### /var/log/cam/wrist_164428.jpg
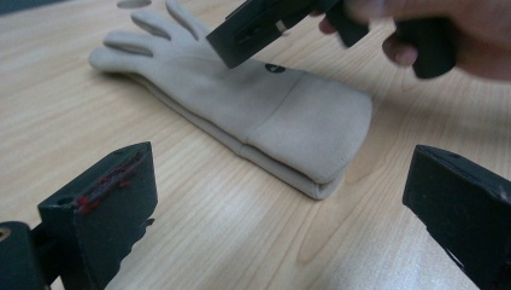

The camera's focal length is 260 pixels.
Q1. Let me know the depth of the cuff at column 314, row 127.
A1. 0.162 metres.

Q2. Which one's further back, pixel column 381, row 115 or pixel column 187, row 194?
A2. Pixel column 381, row 115.

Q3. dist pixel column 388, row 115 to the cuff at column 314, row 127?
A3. 0.084 metres.

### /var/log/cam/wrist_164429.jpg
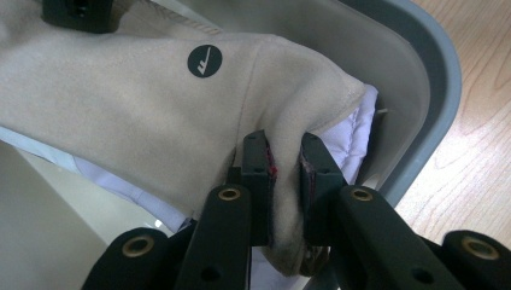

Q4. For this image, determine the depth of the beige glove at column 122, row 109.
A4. 0.114 metres.

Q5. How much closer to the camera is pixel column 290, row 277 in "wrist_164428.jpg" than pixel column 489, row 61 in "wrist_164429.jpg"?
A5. 0.053 metres.

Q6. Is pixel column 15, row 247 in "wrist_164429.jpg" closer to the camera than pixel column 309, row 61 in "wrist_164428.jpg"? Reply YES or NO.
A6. YES.

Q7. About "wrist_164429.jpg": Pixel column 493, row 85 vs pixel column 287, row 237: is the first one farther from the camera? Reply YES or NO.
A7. YES.

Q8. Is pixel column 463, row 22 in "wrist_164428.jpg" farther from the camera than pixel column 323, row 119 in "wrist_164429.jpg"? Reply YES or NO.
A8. YES.

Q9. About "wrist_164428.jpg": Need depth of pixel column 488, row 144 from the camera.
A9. 0.186 metres.

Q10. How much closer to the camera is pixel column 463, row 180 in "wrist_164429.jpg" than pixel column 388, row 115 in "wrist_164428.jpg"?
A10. 0.050 metres.

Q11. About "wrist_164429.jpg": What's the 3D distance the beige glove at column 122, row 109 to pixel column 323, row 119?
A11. 0.086 metres.

